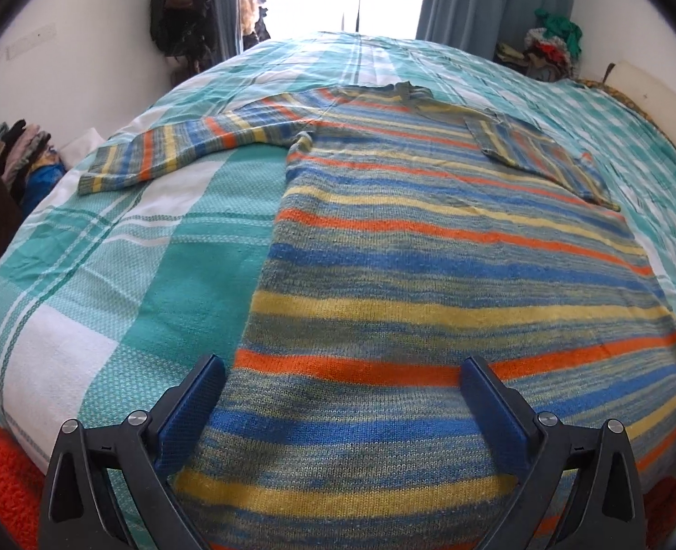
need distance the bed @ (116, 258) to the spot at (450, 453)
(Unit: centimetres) 20.1 centimetres
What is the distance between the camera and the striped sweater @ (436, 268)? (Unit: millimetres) 130 millimetres
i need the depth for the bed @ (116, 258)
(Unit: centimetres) 13.7 centimetres
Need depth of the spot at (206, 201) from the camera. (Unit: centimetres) 17.4 centimetres
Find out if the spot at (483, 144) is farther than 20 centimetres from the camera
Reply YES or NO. YES
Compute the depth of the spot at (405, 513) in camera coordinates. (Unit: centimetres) 6.1 centimetres
